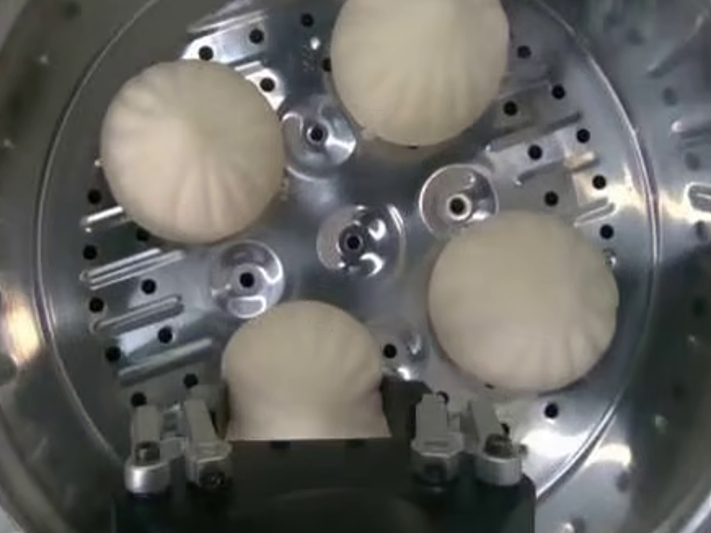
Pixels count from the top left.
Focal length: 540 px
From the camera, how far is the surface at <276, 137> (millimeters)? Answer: about 215 mm
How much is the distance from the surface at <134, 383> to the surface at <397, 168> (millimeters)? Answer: about 152 mm
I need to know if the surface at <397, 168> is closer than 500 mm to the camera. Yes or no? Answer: yes
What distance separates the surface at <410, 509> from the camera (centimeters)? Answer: about 13.6 cm
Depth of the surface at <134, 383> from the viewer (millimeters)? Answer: about 227 mm
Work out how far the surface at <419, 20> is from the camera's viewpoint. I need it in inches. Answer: about 8.1 in
